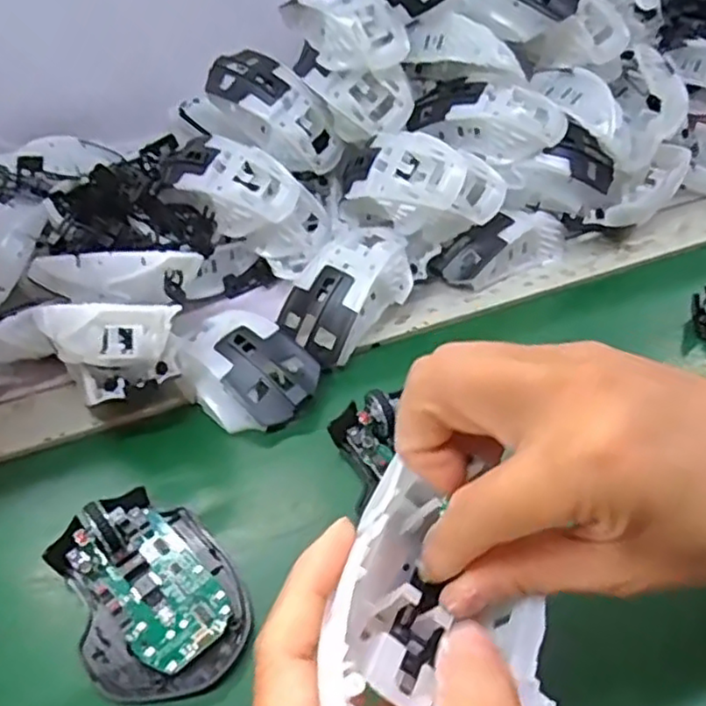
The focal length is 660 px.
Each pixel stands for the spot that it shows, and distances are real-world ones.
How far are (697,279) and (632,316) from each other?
60 millimetres

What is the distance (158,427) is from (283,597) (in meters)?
0.25

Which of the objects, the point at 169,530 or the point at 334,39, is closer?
the point at 169,530

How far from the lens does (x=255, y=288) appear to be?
0.50 meters

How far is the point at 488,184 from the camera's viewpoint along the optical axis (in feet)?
1.47

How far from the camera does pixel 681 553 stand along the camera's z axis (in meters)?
0.17

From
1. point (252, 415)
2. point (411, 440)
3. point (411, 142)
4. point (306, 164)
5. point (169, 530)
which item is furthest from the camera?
point (306, 164)

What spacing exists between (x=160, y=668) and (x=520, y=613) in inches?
6.44

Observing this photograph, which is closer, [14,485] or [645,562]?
[645,562]

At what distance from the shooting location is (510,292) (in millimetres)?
467

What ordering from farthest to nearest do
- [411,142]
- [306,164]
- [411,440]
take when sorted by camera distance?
1. [306,164]
2. [411,142]
3. [411,440]

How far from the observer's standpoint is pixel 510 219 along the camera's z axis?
0.47 meters

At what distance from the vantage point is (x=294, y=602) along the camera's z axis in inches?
6.97

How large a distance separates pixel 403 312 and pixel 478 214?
83mm

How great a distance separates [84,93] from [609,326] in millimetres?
541

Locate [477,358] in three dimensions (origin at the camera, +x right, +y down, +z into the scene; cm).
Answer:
(3.6, 0.2, 19.1)

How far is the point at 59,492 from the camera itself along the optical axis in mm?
381

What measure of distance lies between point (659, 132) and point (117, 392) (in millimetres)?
409

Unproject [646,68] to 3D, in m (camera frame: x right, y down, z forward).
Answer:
(0.226, -0.219, 0.507)

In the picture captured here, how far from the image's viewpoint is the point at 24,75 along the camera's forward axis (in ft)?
2.15

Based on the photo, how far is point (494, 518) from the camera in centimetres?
17.8

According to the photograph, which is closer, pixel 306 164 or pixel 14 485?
pixel 14 485

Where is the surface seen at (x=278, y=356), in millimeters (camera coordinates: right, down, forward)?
(-45, 2, 397)
